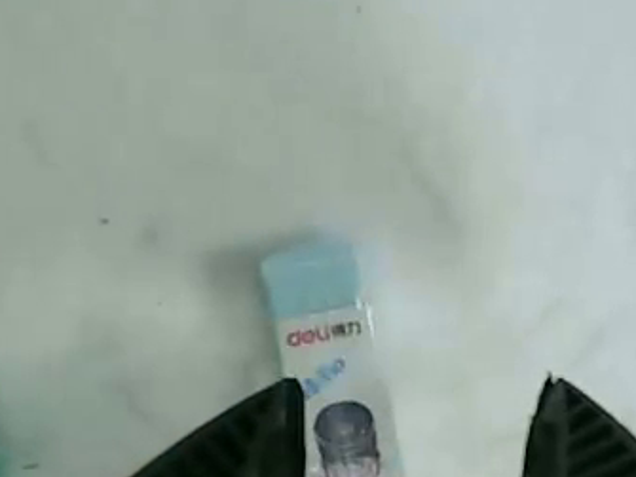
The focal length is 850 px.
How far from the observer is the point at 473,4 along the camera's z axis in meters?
0.16

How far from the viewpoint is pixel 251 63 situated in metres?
0.16

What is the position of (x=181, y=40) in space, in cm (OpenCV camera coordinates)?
(-2.4, -3.5, 15.7)

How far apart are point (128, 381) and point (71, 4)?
0.07 metres

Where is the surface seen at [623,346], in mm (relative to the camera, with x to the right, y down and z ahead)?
(57, 20, 158)

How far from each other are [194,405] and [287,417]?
0.04 meters

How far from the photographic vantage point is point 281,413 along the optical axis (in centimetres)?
12.4

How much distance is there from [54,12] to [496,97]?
81 millimetres

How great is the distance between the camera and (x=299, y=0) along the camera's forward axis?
15.6 cm

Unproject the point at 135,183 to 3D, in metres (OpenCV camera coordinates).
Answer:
(-0.033, -0.010, 0.159)

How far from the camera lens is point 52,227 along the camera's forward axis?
0.522 ft

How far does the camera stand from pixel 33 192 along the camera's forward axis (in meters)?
0.16

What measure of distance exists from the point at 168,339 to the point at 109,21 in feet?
0.19

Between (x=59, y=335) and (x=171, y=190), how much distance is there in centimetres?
3.4

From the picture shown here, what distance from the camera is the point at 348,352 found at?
15.4 cm

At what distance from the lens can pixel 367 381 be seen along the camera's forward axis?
154 millimetres

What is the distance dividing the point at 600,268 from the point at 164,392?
8.5cm

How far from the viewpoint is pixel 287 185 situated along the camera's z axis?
0.16m
